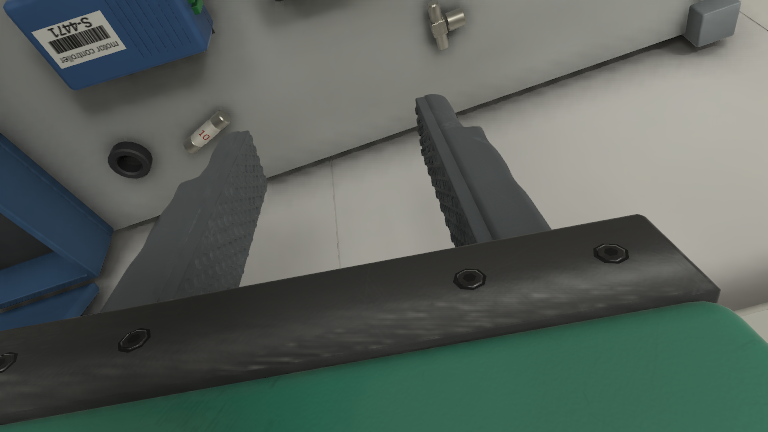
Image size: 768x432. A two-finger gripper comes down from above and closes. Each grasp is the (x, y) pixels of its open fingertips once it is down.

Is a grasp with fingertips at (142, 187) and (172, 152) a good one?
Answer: No

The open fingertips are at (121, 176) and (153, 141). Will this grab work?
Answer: Yes

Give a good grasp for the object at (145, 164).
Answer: [[98, 145], [163, 167]]

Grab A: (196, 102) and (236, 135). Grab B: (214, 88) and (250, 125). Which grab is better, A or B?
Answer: A

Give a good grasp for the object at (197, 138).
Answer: [[190, 116], [223, 140]]

